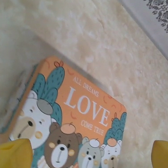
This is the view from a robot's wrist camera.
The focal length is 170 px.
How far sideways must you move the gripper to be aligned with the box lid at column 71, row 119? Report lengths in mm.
25 millimetres left

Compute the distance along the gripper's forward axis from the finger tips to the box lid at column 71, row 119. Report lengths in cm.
11.0 centimetres

